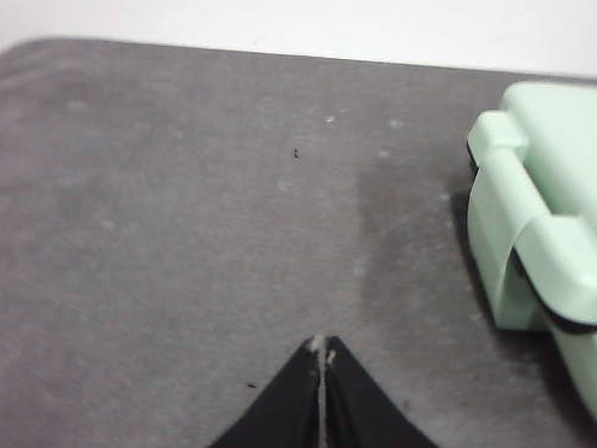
[INFO] point column 533, row 121 depth estimate: 32.2 centimeters
[INFO] point column 277, row 382 depth from viewpoint: 9.9 centimeters
[INFO] range to point column 208, row 84: 58.0 centimeters
[INFO] foreground pick, point column 80, row 41 vs point column 488, row 394: Point column 488, row 394
[INFO] estimated 3D distance, point column 208, row 84 to point column 80, row 41: 20.8 centimeters
